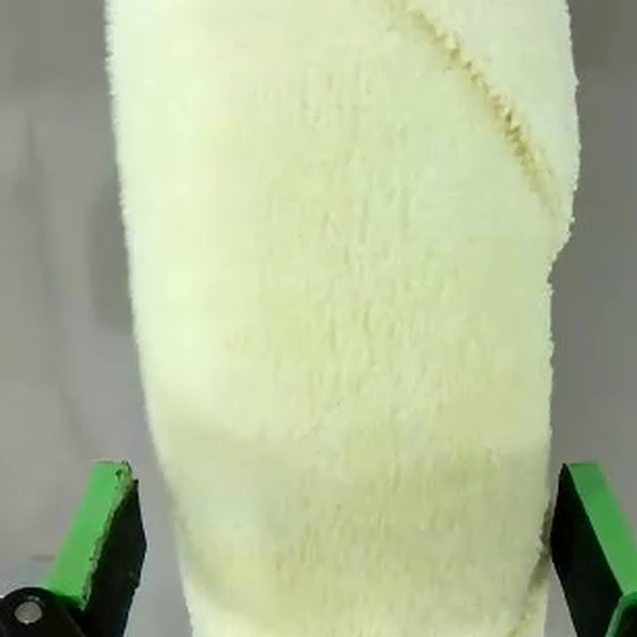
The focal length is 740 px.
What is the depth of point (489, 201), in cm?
9.1
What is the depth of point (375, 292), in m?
0.090
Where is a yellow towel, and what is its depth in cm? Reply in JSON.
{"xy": [348, 139], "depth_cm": 8.6}
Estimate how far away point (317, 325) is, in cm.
9.0
